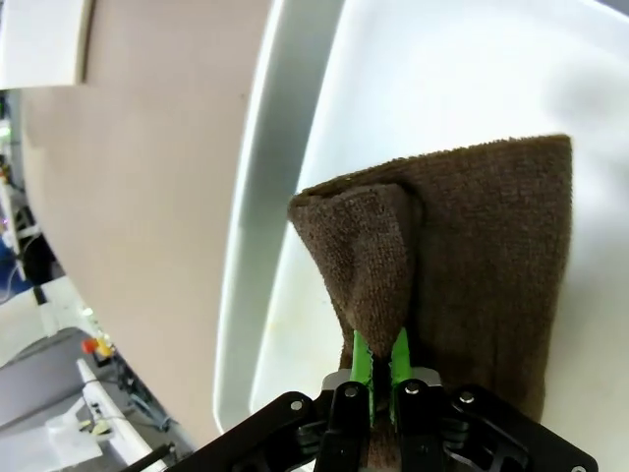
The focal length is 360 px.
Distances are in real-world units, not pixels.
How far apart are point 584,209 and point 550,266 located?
2.3 cm

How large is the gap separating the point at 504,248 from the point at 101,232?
37.8cm

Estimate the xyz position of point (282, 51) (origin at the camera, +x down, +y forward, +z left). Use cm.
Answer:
(-7.9, 13.0, 1.1)

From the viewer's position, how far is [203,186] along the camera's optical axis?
212mm

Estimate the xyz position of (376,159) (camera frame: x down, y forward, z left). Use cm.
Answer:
(-3.5, 14.0, -2.7)

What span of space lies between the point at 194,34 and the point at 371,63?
0.121 metres

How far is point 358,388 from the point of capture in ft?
0.331

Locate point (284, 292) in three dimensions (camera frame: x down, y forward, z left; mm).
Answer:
(25, 195, 14)

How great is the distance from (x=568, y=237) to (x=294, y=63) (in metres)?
0.124

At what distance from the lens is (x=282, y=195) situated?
170 mm

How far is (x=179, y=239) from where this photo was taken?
0.810 feet

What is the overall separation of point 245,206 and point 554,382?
0.158m

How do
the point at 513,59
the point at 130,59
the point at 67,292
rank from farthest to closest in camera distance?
1. the point at 67,292
2. the point at 130,59
3. the point at 513,59

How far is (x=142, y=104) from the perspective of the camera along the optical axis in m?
0.232

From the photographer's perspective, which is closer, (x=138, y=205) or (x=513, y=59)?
(x=513, y=59)

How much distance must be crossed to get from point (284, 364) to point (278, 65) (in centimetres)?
16.8

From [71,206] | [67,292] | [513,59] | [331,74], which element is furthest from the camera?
[67,292]

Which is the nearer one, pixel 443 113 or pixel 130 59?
pixel 443 113

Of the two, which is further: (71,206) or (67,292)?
(67,292)

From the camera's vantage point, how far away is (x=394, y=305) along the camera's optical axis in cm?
12.1

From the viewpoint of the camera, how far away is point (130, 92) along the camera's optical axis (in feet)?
0.788

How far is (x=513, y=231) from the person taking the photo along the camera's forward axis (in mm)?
107

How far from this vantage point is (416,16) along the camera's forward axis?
0.364 ft
